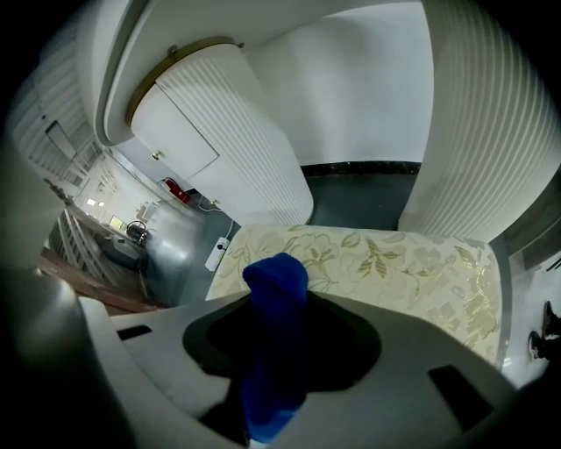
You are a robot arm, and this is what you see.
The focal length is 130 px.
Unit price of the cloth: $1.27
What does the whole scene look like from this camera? A wide, distorted view looks over a gripper in an indoor space with white ribbed, rounded furniture and a dark grey floor. A pale surface with a gold leafy floral pattern lies ahead, and a bright blue soft-looking item is in front of the gripper. Further off to the left is a bright area with more furnishings and a red object on the floor.
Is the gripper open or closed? It appears to be closed on the blue item.
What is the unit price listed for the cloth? $1.27
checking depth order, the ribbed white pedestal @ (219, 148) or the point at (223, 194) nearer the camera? Going with the ribbed white pedestal @ (219, 148).
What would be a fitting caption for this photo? A gripper with a blue item faces a floral-patterned surface and white ribbed furniture.
